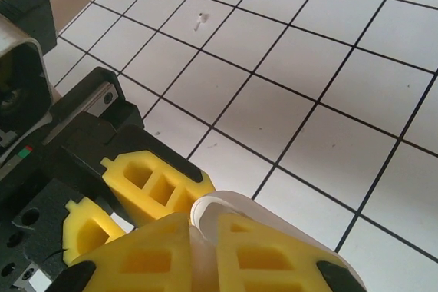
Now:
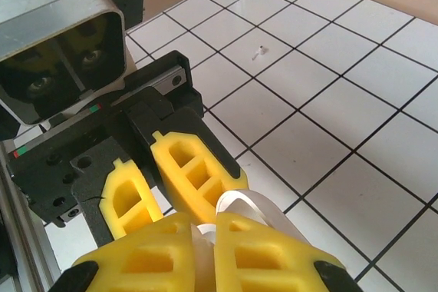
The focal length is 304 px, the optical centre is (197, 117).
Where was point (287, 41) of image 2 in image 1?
[226, 0]
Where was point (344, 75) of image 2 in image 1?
[292, 23]
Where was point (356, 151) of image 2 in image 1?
[319, 102]
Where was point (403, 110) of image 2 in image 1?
[358, 45]
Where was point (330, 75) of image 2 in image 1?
[278, 27]
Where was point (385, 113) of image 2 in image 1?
[340, 53]
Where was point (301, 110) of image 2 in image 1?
[255, 72]
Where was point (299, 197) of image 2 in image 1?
[273, 165]
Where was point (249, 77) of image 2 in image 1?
[196, 51]
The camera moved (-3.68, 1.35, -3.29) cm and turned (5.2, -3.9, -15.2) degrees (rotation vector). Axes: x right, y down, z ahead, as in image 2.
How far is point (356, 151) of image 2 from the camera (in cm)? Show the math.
In image 1: (319, 102)
Lens distortion: small
With the camera's turn undone = (319, 102) rotated by (-5.2, 3.9, 15.2) degrees = (340, 166)
Disparity in x = 340 - 356 = -16 px
Pixels from centre = 340 - 197 = 143 px
Depth = (focal length * move right - pixels from centre * move ahead) / disparity = (304 * (-3.68) - 143 * (-3.29)) / (-16) = (-1118.72 - (-470.47)) / (-16) = -648.25 / (-16) = 40.5 cm
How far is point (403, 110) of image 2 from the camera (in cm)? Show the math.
In image 1: (358, 45)
Lens distortion: small
With the camera's turn undone = (358, 45) rotated by (-5.2, 3.9, 15.2) degrees = (394, 119)
Disparity in x = 394 - 403 = -9 px, too small to triangulate
Depth: about 43.1 cm
